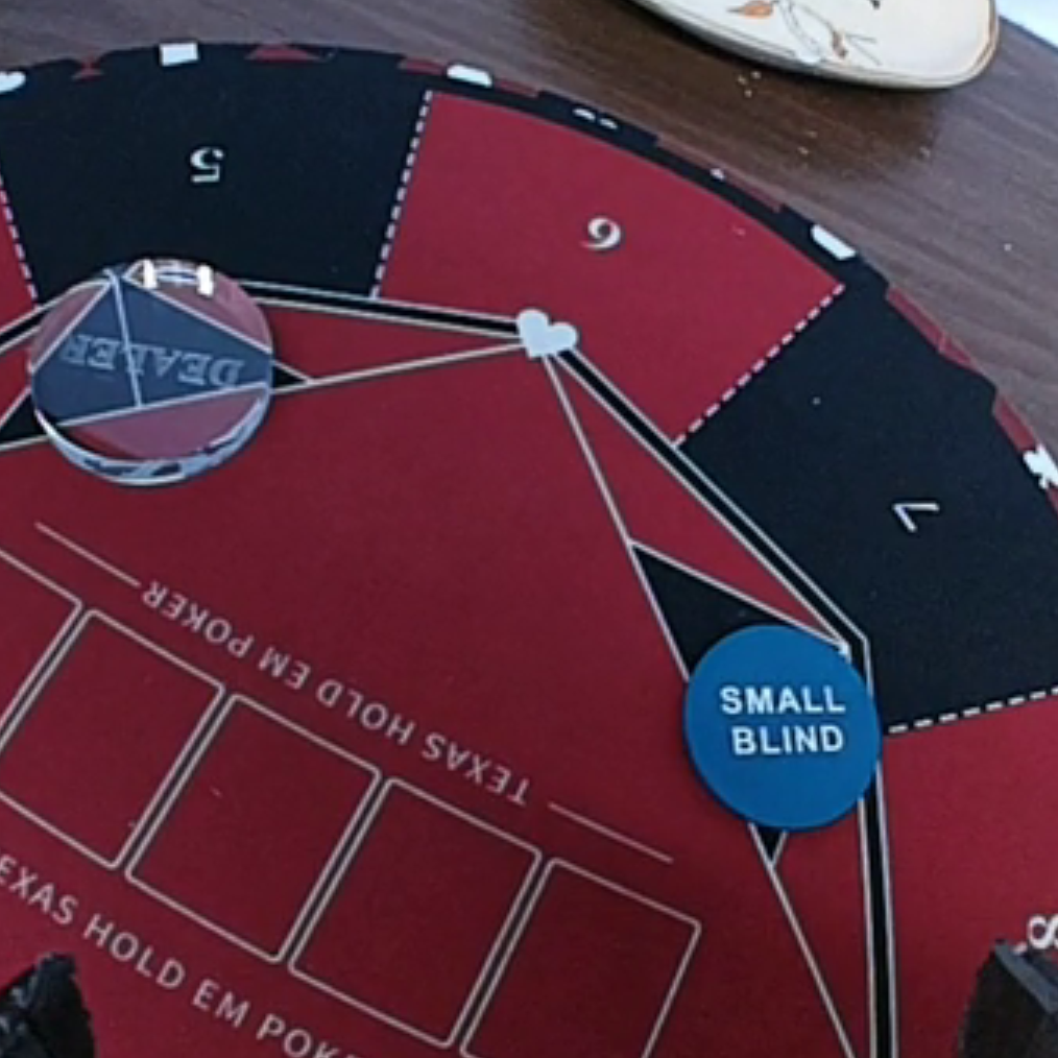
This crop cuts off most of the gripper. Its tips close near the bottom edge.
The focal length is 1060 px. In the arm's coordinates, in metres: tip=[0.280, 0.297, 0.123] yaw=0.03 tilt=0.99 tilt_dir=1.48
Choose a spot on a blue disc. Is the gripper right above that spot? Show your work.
Blue disc: pixel (780, 724)
Going straight down, the gripper lands at: (443, 1051)
Gap right in the picture ≈ 0.075 m
Gap up in the picture ≈ 0.071 m
Picture right, in the arm's axes = (cos(yaw), sin(yaw)) = (cos(0.03), sin(0.03)) = (1.000, 0.030)
Picture up, in the arm's axes = (-sin(yaw), cos(yaw)) = (-0.030, 1.000)
Move = gap right × picture right + gap up × picture up = 0.075 × (1.000, 0.030) + 0.071 × (-0.030, 1.000) = (0.073, 0.073) m
Target = tip + move = (0.280, 0.297) + (0.073, 0.073) = (0.353, 0.370) m
Distance to move = √(0.073² + 0.073²) = 0.103 m
Lined up (within 0.02 m)? 0.103 ≥ 0.02, so no
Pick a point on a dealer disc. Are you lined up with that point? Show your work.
Dealer disc: pixel (148, 358)
Going straight down, the gripper lands at: (443, 1051)
Gap right in the picture ≈ -0.076 m
Gap up in the picture ≈ 0.150 m
Picture right, in the arm's axes = (cos(yaw), sin(yaw)) = (cos(0.03), sin(0.03)) = (1.000, 0.030)
Picture up, in the arm's axes = (-sin(yaw), cos(yaw)) = (-0.030, 1.000)
Move = gap right × picture right + gap up × picture up = -0.076 × (1.000, 0.030) + 0.150 × (-0.030, 1.000) = (-0.081, 0.148) m
Target = tip + move = (0.280, 0.297) + (-0.081, 0.148) = (0.199, 0.445) m
Distance to move = √((-0.081)² + 0.148²) = 0.169 m
Lined up (within 0.02 m)? 0.169 ≥ 0.02, so no
